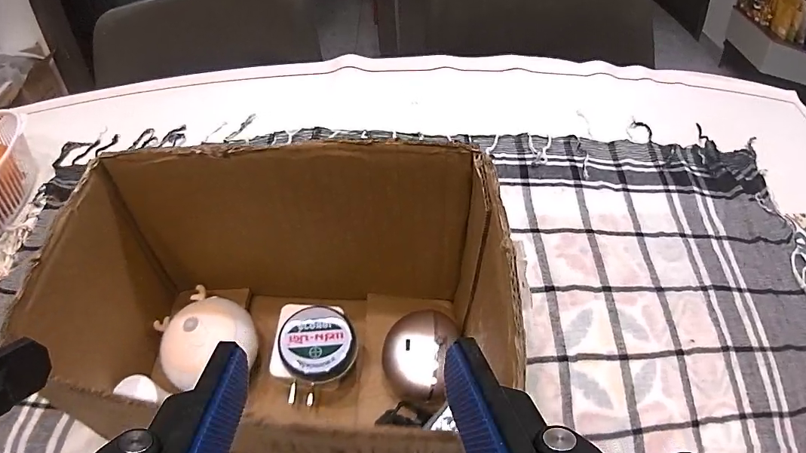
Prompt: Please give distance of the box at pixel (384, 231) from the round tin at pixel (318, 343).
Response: 3.1 inches

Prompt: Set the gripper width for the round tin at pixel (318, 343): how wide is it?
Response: 1.9 inches

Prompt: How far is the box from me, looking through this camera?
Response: 11.1 inches

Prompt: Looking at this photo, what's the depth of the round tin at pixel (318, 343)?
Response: 10.9 inches

